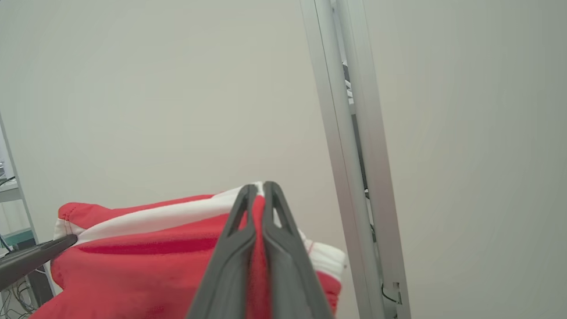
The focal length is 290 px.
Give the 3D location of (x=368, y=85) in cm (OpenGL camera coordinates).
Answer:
(10.9, 9.5, -38.0)

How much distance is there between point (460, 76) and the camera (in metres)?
0.34

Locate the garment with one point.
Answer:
(135, 271)

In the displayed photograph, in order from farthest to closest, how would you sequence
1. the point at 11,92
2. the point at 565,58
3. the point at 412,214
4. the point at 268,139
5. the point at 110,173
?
the point at 11,92
the point at 110,173
the point at 268,139
the point at 412,214
the point at 565,58

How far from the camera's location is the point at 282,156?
17.21 inches

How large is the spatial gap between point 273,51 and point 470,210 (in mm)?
327

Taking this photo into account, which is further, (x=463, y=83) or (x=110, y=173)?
(x=110, y=173)

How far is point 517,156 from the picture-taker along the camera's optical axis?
0.33m

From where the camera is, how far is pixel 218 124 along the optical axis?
0.48 meters

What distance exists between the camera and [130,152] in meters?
0.59

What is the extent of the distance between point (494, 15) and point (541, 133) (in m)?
0.13

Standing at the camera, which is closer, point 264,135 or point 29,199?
point 264,135

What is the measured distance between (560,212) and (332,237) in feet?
0.83

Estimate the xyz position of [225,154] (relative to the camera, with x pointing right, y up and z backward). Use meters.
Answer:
(-0.098, 0.008, -0.482)

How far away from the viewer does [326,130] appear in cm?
40.3

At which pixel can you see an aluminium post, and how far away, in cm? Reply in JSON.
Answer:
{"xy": [343, 138], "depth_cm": 39.6}

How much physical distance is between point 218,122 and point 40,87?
59.5 centimetres

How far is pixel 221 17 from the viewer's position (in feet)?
1.47

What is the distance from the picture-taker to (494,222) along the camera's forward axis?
34.3cm
